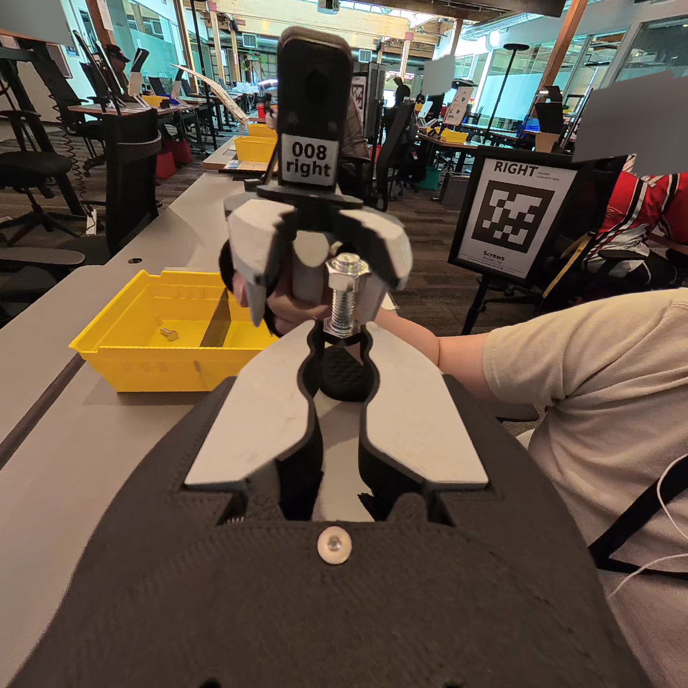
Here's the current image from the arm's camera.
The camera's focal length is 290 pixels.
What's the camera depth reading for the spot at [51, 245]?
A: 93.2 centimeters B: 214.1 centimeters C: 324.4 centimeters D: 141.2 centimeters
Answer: B
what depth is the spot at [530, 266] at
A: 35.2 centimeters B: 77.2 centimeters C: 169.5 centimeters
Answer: B
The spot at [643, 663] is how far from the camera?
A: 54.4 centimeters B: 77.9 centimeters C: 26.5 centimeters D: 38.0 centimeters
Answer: C
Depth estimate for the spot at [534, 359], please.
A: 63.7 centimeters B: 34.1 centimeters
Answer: B
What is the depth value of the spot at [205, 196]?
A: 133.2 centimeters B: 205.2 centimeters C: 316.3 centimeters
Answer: A
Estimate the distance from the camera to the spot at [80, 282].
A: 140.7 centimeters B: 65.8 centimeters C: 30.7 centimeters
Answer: B
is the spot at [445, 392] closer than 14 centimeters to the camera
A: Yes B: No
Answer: A
